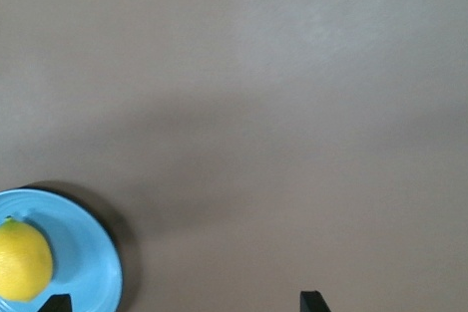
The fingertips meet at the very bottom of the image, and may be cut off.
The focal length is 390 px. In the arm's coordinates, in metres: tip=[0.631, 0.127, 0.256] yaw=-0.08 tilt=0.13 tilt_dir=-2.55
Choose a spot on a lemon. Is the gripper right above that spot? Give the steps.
Lemon: pixel (18, 260)
Going straight down, the gripper lands at: (224, 166)
Error right in the picture ≈ -0.210 m
Error up in the picture ≈ -0.088 m
Picture right, in the arm's axes = (cos(yaw), sin(yaw)) = (cos(-0.08), sin(-0.08)) = (0.997, -0.080)
Picture up, in the arm's axes = (-sin(yaw), cos(yaw)) = (0.080, 0.997)
Move = error right × picture right + error up × picture up = -0.210 × (0.997, -0.080) + (-0.088) × (0.080, 0.997) = (-0.216, -0.071) m
New position = tip + move = (0.631, 0.127) + (-0.216, -0.071) = (0.415, 0.056) m
Distance to move = √((-0.216)² + (-0.071)²) = 0.227 m
Lined up (within 0.02 m)? 0.227 ≥ 0.02, so no
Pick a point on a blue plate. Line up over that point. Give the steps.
Blue plate: pixel (87, 269)
Going straight down, the gripper lands at: (224, 166)
Error right in the picture ≈ -0.158 m
Error up in the picture ≈ -0.120 m
Picture right, in the arm's axes = (cos(yaw), sin(yaw)) = (cos(-0.08), sin(-0.08)) = (0.997, -0.080)
Picture up, in the arm's axes = (-sin(yaw), cos(yaw)) = (0.080, 0.997)
Move = error right × picture right + error up × picture up = -0.158 × (0.997, -0.080) + (-0.120) × (0.080, 0.997) = (-0.167, -0.107) m
New position = tip + move = (0.631, 0.127) + (-0.167, -0.107) = (0.464, 0.020) m
Distance to move = √((-0.167)² + (-0.107)²) = 0.198 m
Lined up already (within 0.02 m)? 0.198 ≥ 0.02, so no
